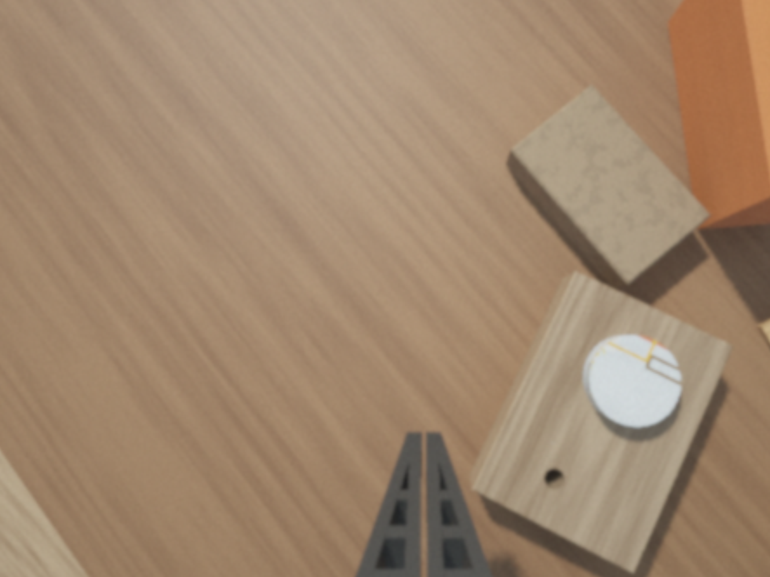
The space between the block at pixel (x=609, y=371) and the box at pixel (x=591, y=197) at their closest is 0.5 centimetres.
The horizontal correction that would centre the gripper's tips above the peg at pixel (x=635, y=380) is 6.7 centimetres.
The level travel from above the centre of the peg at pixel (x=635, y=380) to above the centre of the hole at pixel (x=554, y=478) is 4.1 centimetres.
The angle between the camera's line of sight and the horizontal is 81 degrees.
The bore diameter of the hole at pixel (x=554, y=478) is 0.7 centimetres.
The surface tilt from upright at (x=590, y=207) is 90 degrees.
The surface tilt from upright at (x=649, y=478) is 90 degrees.
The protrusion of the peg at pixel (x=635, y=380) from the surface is 0.8 centimetres.
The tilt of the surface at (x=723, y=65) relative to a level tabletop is 90 degrees.
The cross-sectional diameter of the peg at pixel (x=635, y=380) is 2.9 centimetres.
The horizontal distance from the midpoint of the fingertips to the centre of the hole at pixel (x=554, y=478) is 4.5 centimetres.
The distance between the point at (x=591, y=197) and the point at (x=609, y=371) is 6.2 centimetres.
